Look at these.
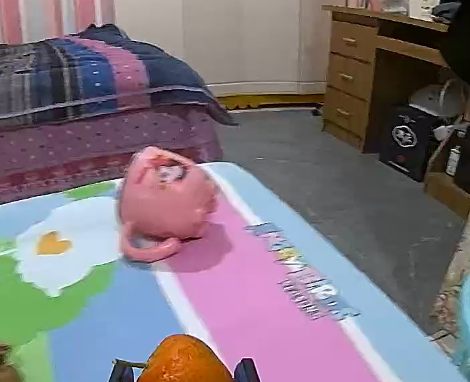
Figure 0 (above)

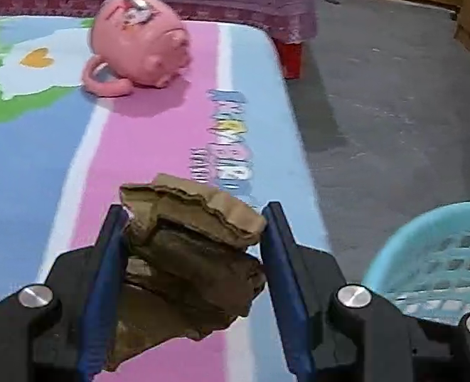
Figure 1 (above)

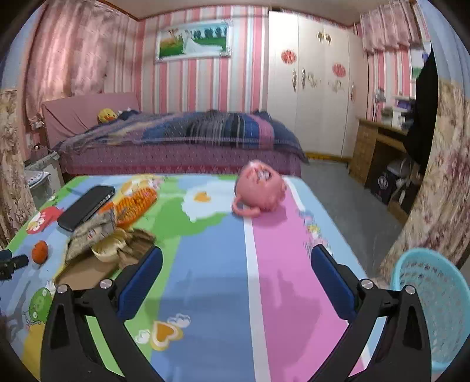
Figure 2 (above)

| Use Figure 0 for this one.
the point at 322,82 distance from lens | 2883 mm |
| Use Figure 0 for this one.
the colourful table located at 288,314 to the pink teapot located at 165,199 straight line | 137 mm |
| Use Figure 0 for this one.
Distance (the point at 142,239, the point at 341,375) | 211 mm |
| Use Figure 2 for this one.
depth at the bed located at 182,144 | 1030 mm |
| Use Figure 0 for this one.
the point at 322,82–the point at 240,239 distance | 2713 mm |
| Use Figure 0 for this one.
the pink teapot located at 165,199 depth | 343 mm |
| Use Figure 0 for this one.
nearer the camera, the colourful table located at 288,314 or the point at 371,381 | the point at 371,381 |
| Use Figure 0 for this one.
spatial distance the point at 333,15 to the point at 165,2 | 949 mm |
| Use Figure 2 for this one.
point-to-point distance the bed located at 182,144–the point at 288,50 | 2010 mm |
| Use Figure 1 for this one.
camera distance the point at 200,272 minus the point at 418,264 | -177 mm |
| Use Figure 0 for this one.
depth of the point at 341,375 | 245 mm |
